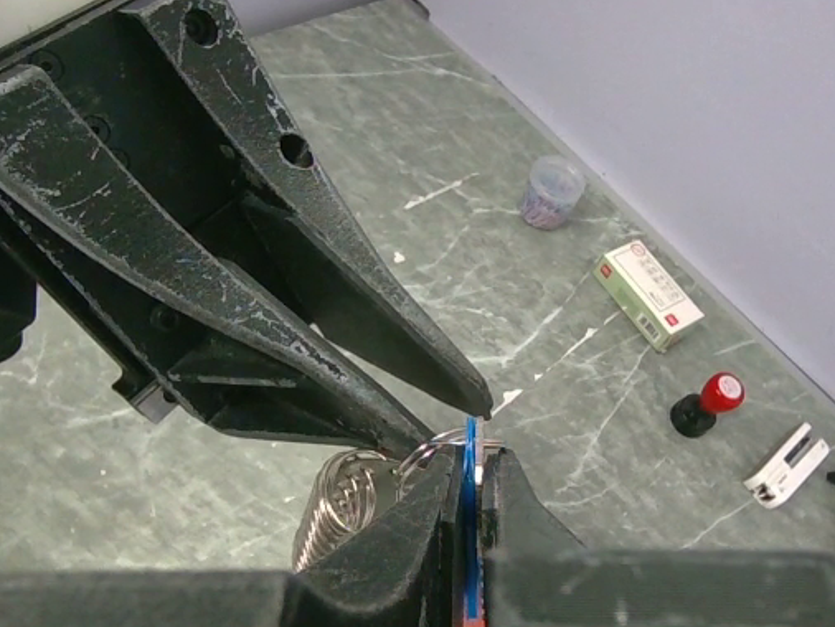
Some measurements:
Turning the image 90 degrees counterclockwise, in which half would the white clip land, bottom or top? top
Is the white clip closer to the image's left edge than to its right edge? no
